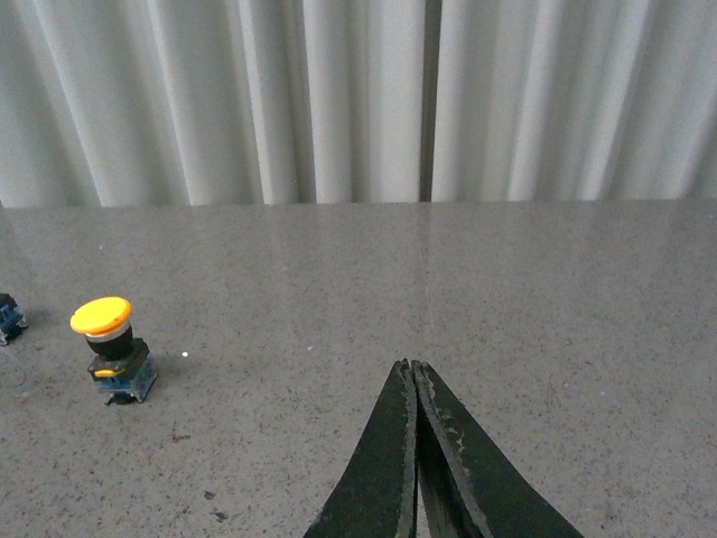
The width across the yellow cap at (101, 316) works out to 3.7 centimeters.
By my estimate, the yellow cap at (101, 316) is 30.9 centimeters from the camera.
